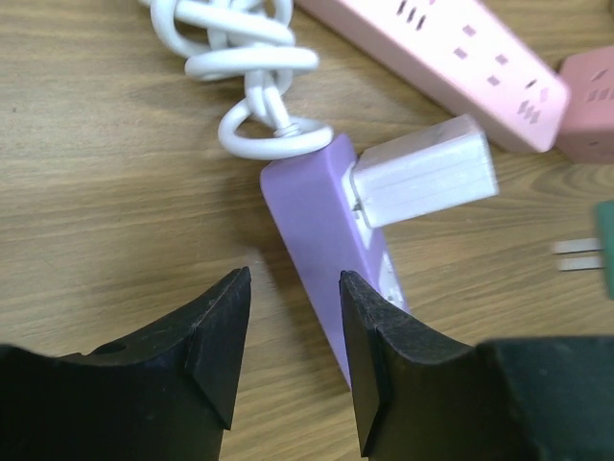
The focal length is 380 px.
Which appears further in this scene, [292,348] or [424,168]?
[292,348]

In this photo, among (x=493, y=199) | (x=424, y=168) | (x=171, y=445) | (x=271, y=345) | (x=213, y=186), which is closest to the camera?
(x=171, y=445)

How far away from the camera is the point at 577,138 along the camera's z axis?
0.249 meters

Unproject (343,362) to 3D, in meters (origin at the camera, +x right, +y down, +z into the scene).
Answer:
(0.017, 0.063, 0.185)

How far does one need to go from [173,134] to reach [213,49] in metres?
0.044

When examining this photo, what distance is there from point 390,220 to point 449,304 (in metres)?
0.120

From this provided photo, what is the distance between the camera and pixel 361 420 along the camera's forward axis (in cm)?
10.2

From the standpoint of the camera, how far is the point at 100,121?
16.0 cm

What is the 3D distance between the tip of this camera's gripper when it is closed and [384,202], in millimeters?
53

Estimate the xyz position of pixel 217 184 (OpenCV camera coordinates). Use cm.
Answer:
(-4.5, -2.5, 18.4)

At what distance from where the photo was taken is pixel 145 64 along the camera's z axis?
0.163 m

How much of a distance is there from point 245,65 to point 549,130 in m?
0.196

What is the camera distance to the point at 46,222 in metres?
0.158

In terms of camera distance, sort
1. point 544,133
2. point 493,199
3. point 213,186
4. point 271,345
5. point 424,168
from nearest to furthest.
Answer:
point 424,168
point 213,186
point 271,345
point 544,133
point 493,199

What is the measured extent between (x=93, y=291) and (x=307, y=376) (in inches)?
4.90

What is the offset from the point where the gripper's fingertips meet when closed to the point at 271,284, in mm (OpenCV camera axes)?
(-15, 10, 54)

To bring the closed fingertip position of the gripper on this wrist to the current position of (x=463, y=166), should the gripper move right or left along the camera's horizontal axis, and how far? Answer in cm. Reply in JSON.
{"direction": "right", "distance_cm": 6.8}

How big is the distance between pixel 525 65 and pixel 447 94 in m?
0.052

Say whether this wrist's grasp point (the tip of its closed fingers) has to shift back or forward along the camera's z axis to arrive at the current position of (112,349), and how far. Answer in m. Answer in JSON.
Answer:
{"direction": "back", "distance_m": 0.077}

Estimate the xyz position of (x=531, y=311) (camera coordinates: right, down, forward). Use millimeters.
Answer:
(176, 60, 295)

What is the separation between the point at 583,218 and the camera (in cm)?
30.4

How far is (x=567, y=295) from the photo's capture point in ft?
1.020

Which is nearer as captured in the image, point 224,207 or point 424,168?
point 424,168

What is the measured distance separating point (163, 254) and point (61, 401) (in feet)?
0.466

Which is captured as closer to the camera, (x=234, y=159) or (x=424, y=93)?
(x=234, y=159)

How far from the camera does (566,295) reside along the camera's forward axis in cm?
31.0

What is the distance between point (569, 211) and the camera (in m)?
0.295
